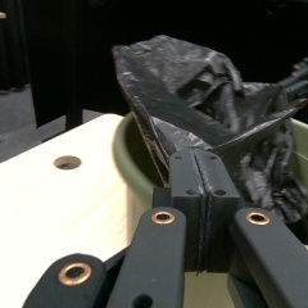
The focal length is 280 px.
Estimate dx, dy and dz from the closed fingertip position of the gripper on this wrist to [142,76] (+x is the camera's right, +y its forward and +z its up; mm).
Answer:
(-24, 79, 61)

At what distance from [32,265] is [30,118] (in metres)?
2.004

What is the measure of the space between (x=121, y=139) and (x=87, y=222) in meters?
0.229

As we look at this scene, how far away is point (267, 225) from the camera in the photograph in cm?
6.7

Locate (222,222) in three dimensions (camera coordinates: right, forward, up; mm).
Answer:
(20, 80, -20)

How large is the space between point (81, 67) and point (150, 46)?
1588mm

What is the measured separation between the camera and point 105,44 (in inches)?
62.27

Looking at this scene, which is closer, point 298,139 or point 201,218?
point 201,218

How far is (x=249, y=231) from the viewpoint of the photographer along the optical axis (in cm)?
6.5

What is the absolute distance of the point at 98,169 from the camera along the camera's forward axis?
1.690 ft

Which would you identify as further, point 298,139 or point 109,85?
point 109,85

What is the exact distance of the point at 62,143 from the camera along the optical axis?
583 millimetres

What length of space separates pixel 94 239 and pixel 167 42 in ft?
0.896

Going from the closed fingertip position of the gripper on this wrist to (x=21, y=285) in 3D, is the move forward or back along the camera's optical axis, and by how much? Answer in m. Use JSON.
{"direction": "forward", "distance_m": 0.196}

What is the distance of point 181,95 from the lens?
19.2cm

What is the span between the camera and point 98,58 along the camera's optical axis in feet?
5.412

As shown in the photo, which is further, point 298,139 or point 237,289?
point 298,139

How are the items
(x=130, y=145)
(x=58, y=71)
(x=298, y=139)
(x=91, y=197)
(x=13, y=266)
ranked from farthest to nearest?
1. (x=58, y=71)
2. (x=91, y=197)
3. (x=13, y=266)
4. (x=298, y=139)
5. (x=130, y=145)

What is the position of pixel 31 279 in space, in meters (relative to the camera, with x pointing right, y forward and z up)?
(-0.137, 0.317, -0.140)

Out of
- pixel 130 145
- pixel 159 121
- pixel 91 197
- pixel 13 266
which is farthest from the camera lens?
pixel 91 197

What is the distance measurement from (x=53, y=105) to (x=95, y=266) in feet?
5.808

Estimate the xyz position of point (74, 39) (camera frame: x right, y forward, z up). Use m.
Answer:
(-0.440, 1.552, 0.633)

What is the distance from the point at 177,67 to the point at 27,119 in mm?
2148

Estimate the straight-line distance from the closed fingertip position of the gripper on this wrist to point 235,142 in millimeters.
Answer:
67

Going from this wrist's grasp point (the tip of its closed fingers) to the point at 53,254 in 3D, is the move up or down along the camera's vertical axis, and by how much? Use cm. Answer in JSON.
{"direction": "down", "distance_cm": 11.6}

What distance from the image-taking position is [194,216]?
8.0 cm

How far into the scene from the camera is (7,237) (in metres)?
0.362
